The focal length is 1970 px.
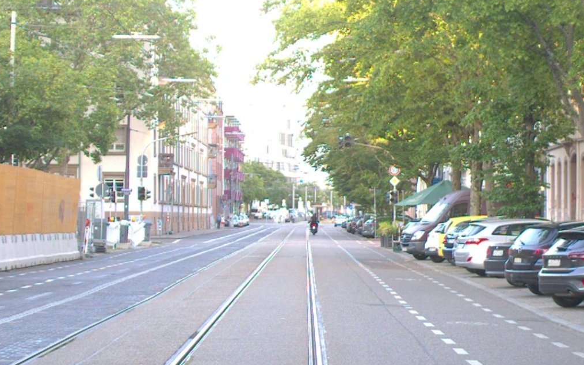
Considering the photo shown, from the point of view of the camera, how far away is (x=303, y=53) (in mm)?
64123

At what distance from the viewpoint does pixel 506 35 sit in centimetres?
4388

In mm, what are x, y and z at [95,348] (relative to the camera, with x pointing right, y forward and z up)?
(-2216, 22304, -1863)

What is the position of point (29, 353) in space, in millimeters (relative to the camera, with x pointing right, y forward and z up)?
(-2829, 21236, -1834)

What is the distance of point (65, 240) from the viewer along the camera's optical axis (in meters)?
65.7

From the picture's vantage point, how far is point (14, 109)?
79005 millimetres

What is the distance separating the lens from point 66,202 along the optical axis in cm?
6593

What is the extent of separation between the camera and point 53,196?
205 ft

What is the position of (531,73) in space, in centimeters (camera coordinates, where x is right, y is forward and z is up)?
(542, 4453, 243)

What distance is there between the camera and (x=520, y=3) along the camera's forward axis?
38997mm

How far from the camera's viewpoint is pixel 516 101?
52.9 meters

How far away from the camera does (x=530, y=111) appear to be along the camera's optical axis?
149ft
